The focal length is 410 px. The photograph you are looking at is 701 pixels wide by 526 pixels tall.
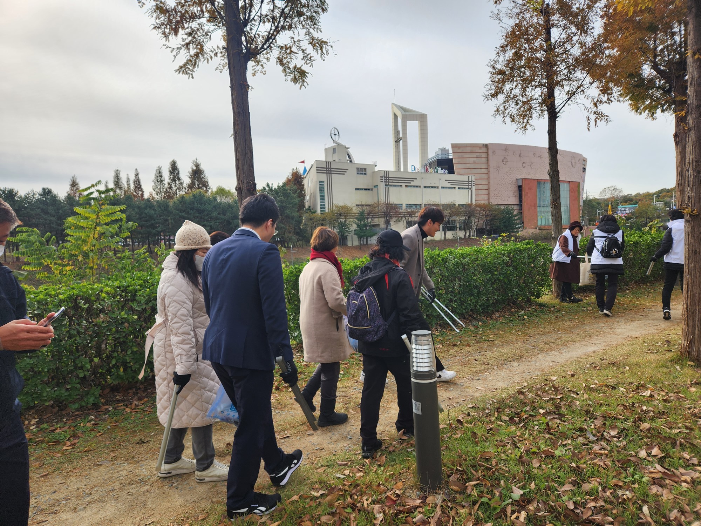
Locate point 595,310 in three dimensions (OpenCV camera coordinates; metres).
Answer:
(5.54, 1.07, 9.37)

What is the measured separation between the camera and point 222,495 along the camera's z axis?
324 cm

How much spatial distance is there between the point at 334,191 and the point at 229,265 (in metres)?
65.5

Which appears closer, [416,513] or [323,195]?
[416,513]

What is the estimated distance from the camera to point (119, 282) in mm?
5305

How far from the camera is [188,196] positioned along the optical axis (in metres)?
52.3

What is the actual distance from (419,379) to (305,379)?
3.17m

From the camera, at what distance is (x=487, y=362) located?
6207 millimetres

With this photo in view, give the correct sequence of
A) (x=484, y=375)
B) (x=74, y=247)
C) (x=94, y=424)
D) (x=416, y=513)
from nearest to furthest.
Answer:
(x=416, y=513) → (x=94, y=424) → (x=484, y=375) → (x=74, y=247)

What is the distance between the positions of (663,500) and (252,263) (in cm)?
304

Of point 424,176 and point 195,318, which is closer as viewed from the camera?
point 195,318

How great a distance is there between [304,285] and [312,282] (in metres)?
0.17

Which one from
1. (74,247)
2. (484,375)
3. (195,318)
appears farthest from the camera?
(74,247)

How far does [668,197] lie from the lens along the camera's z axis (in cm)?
7500

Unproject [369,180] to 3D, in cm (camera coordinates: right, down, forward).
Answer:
(332, -1409, 7069)

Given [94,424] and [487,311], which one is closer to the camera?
[94,424]

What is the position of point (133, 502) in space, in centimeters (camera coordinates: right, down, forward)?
(-173, 190, 329)

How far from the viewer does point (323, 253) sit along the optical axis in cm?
428

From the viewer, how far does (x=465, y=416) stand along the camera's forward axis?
167 inches

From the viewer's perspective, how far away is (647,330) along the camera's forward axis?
24.6ft

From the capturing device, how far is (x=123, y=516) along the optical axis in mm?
3131

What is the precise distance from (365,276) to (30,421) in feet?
13.7

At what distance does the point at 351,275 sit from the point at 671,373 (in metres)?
4.73
